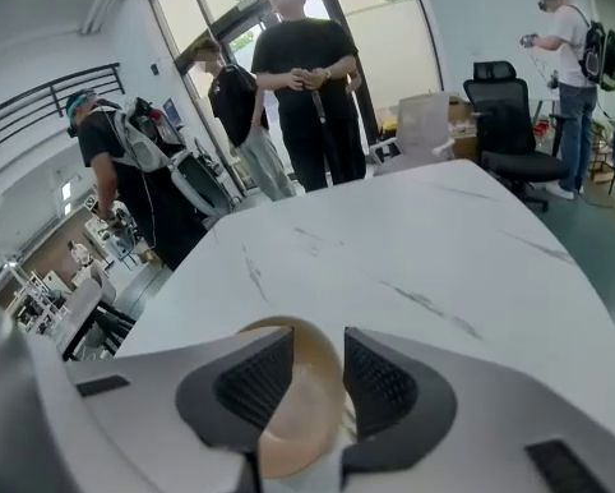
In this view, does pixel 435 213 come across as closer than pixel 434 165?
Yes

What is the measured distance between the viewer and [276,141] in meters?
2.747

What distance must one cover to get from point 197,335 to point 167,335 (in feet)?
0.256

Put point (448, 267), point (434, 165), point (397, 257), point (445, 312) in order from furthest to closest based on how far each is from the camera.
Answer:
point (434, 165) → point (397, 257) → point (448, 267) → point (445, 312)

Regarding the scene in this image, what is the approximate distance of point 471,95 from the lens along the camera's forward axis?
0.891 metres

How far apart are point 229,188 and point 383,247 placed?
355.2 centimetres

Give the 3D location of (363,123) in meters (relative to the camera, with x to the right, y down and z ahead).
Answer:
(0.718, -1.615, 2.180)

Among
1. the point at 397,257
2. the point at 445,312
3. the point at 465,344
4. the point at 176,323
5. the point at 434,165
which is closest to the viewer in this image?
the point at 465,344

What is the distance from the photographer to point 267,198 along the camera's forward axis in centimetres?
299.2

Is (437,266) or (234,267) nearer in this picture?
(437,266)

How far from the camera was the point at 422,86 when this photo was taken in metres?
1.626

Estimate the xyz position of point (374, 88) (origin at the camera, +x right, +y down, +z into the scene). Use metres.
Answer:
(0.806, -1.930, 1.850)

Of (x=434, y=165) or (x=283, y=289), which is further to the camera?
(x=434, y=165)

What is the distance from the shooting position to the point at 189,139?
2497 millimetres

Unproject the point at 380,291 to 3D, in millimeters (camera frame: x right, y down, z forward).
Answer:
(80, 50, 200)

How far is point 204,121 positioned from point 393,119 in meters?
3.029

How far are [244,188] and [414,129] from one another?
10.142 feet

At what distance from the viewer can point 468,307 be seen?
0.145 m

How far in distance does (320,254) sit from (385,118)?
260.8cm

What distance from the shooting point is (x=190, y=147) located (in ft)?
8.398

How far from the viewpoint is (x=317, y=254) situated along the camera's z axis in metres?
0.288

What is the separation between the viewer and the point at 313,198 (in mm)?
445

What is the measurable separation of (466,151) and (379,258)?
169.0 centimetres
